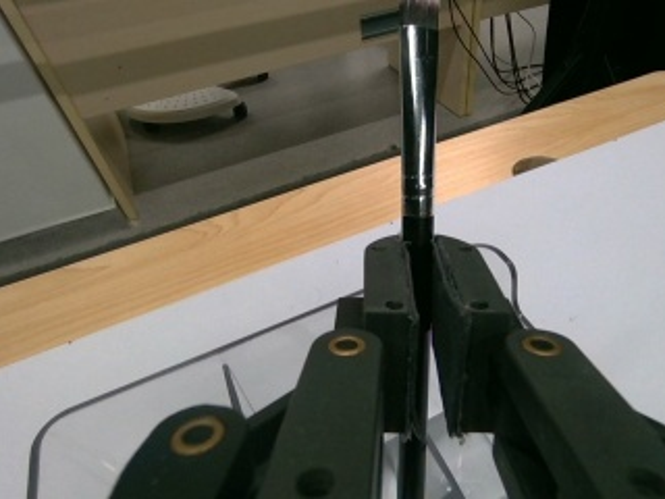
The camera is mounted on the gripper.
Input: Estimate the camera's range to pixel (601, 28). Report lengths in cm. Roughly is fine.
Output: 116 centimetres
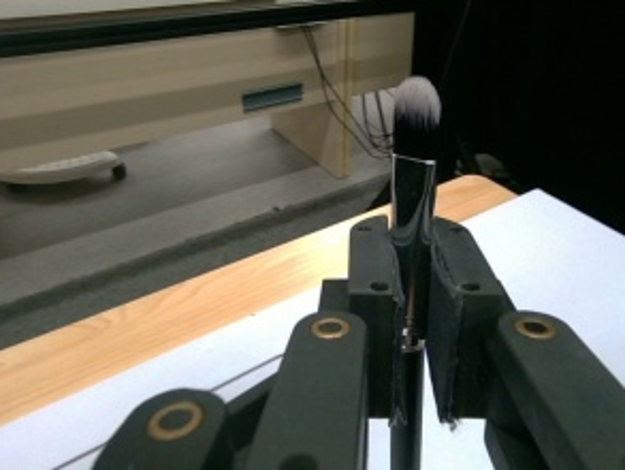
Input: Estimate the camera's range to pixel (203, 383). Report lengths in cm. Roughly is fine.
Output: 36 centimetres
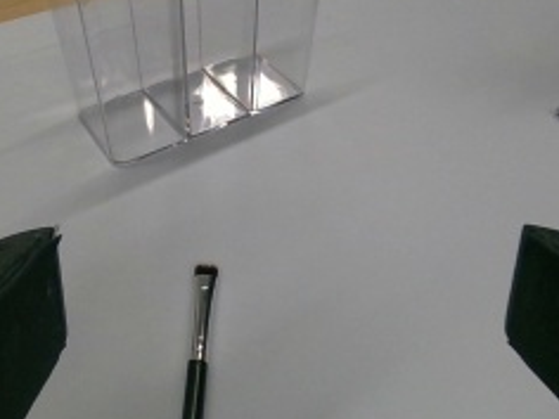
Input: Estimate the camera's range to the organiser at (188, 43). Report lengths in cm. Roughly is fine.
Output: 24 centimetres
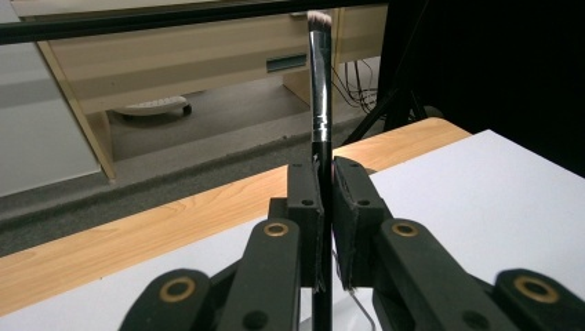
Input: Estimate the camera's range to pixel (211, 178). Report lengths in cm. Roughly is fine.
Output: 138 centimetres
